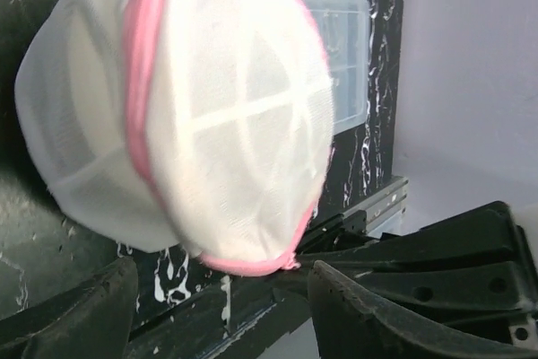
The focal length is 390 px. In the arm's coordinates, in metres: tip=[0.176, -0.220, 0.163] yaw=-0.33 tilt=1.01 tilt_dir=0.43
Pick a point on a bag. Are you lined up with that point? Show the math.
Bag: pixel (174, 89)
Going straight down, the gripper lands at: (200, 258)
Offset right in the image ≈ -0.013 m
Offset up in the image ≈ 0.064 m
Image right, in the arm's axes = (cos(yaw), sin(yaw)) = (cos(-0.33), sin(-0.33)) = (0.946, -0.324)
Image up, in the arm's axes = (-sin(yaw), cos(yaw)) = (0.324, 0.946)
Move = offset right × image right + offset up × image up = -0.013 × (0.946, -0.324) + 0.064 × (0.324, 0.946) = (0.008, 0.065) m
New position = tip + move = (0.176, -0.220) + (0.008, 0.065) = (0.184, -0.155) m
Distance to move = √(0.008² + 0.065²) = 0.065 m
Lined up (within 0.02 m)? 0.065 ≥ 0.02, so no
